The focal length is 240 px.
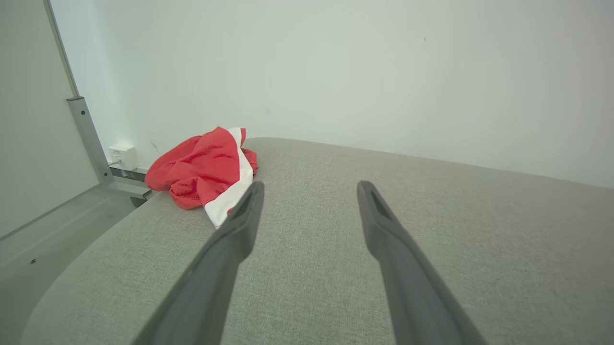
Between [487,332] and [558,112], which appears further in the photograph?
[558,112]

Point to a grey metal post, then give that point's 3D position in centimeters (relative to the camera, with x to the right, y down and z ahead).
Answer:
(89,138), at (-69.9, -14.3, 71.2)

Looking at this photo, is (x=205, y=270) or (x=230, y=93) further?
(x=230, y=93)

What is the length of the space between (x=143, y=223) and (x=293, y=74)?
544mm

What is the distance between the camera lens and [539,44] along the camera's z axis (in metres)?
0.508

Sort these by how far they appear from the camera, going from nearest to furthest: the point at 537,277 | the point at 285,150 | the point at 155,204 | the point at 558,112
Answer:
the point at 537,277, the point at 155,204, the point at 285,150, the point at 558,112

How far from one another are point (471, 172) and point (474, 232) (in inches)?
8.56

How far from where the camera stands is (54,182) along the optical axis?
2.115 feet

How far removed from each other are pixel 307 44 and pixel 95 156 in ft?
2.516

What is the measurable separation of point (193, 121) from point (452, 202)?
79.9 cm

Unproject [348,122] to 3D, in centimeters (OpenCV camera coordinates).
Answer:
(12.0, -18.0, 68.7)

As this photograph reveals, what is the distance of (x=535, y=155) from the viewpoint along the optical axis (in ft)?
2.013

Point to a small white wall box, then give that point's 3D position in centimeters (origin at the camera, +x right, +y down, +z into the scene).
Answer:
[123,154], at (-68.9, -10.9, 84.3)

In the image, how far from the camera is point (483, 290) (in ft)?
0.744

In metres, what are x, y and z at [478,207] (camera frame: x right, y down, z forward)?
(0.251, 0.036, 0.337)

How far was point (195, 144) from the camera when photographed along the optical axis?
414 mm

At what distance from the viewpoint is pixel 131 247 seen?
0.261m

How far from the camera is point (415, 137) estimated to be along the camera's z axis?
0.664 metres

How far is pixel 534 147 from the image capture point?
1.983 ft
